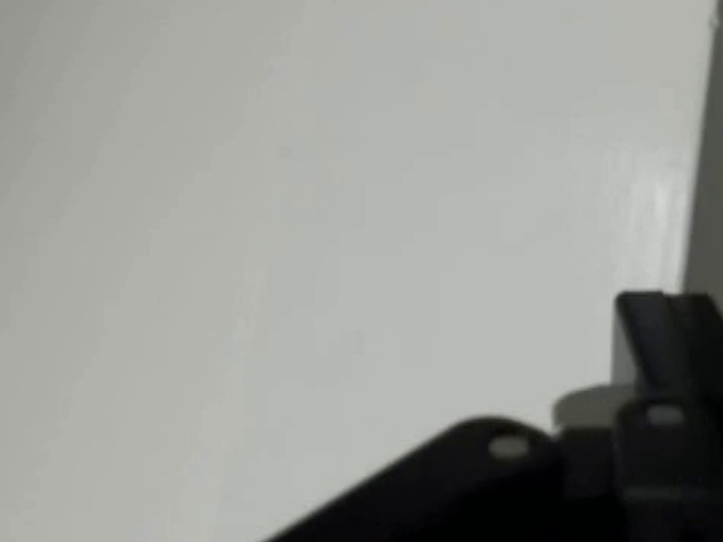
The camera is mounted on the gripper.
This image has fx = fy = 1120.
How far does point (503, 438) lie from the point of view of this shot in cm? around 12.0 centimetres
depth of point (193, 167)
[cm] around 46.3 centimetres
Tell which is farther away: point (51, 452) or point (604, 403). point (51, 452)
